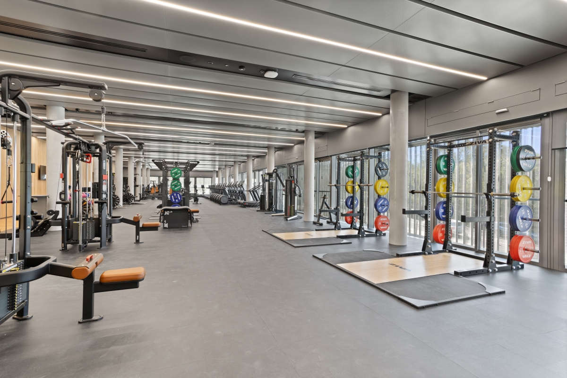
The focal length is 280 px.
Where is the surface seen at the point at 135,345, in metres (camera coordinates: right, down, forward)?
(-1.21, 1.28, 2.29)

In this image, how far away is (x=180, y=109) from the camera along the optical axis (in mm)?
7816

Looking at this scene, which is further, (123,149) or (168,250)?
(123,149)

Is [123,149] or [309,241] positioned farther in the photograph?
[123,149]

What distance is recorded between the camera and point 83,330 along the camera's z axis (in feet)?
8.29

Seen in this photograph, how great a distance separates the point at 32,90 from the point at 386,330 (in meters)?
8.33

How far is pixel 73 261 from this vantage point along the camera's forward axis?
4762 millimetres

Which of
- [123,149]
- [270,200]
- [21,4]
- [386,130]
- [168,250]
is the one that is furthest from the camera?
[123,149]

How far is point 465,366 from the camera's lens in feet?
6.70

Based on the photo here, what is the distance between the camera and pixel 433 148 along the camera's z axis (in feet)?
18.4

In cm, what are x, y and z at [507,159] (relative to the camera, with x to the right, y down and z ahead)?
(447, -59, 562)

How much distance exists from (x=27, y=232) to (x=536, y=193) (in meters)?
7.17

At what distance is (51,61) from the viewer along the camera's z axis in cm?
475

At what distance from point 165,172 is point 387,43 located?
326 inches

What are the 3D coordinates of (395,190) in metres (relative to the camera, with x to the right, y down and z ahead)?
(2.56, 0.04, 6.41)

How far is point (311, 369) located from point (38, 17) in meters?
4.95

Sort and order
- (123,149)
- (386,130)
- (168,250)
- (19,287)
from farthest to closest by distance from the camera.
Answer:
1. (123,149)
2. (386,130)
3. (168,250)
4. (19,287)

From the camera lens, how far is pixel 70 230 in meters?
5.84

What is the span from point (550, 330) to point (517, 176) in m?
2.39

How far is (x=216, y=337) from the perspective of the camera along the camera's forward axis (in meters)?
2.41

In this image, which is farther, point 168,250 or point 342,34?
point 168,250

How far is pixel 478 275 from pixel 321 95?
183 inches

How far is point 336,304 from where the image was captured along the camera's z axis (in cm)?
311
